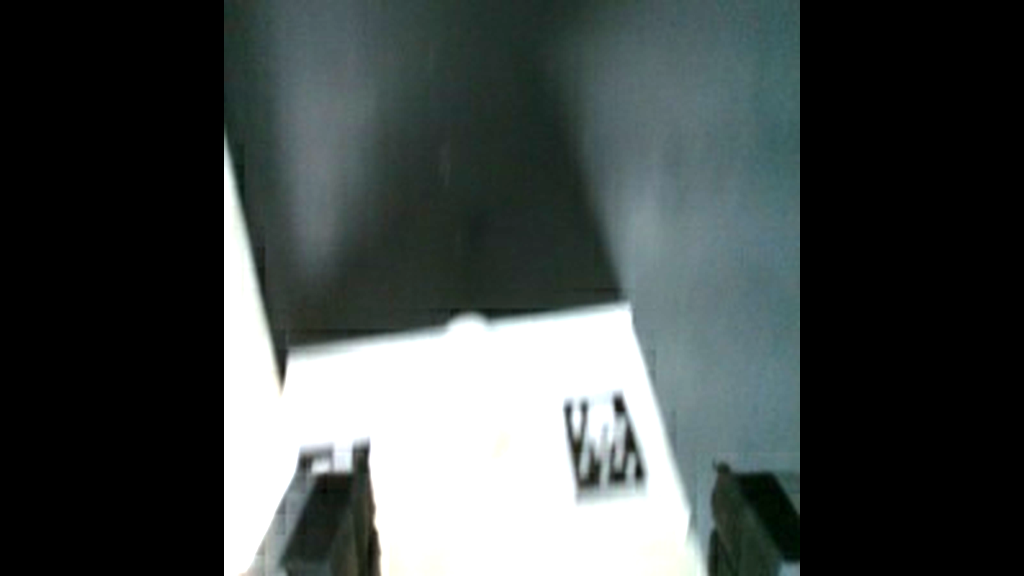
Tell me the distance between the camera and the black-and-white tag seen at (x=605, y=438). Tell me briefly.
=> Depth: 120mm.
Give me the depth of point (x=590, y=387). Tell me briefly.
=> 129mm or so.
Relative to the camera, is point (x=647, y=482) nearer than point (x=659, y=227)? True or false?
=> true
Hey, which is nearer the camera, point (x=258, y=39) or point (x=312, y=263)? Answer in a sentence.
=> Point (x=258, y=39) is the nearer one.
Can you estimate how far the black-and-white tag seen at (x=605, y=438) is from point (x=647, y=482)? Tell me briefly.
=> About 13mm.
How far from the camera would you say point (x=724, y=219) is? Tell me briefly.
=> Looks like 137mm.
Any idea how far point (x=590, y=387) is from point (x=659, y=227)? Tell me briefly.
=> roughly 38mm
